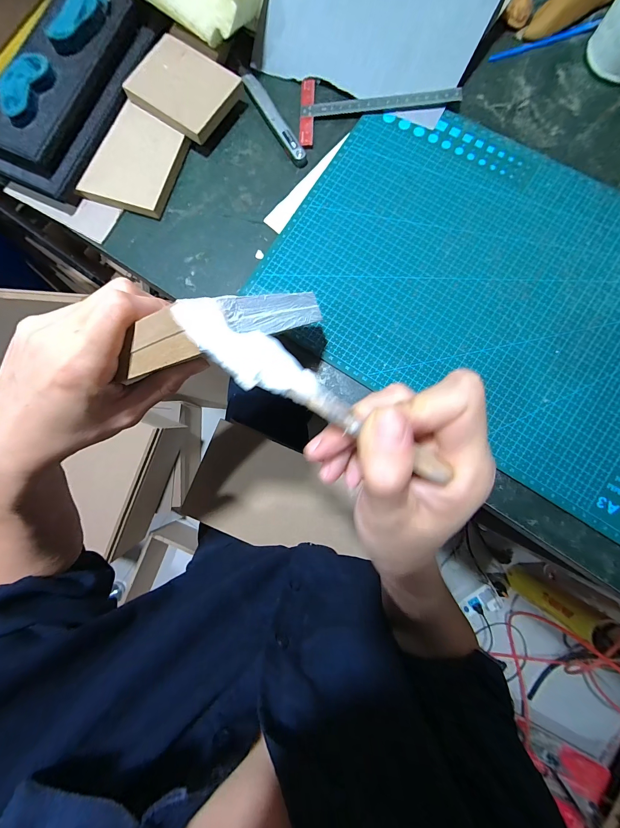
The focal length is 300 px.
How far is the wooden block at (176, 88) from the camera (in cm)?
32.4
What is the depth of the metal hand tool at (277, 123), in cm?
32.7
